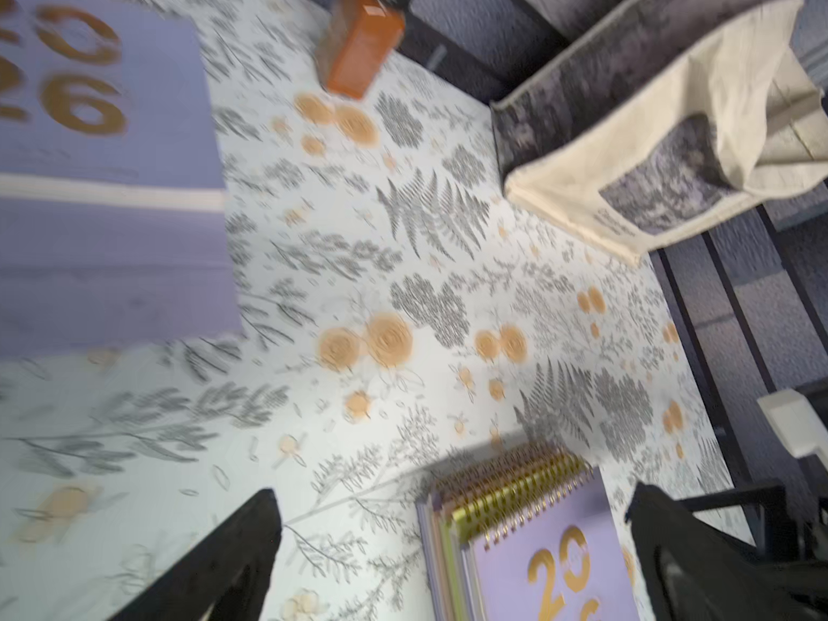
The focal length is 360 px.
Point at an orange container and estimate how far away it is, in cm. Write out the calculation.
Pixel: (363, 34)
Edge pixels: (331, 18), (397, 45)
Span in the image = √((397 − 331)² + (45 − 18)²) = 71 px
True span ≈ 5.6 cm
Distance from the camera = focal length × true span / span in the image = 360 × 5.6 / 71 = 28.4 cm
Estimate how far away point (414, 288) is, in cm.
31.7
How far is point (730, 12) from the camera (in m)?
0.362
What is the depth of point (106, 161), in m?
0.191
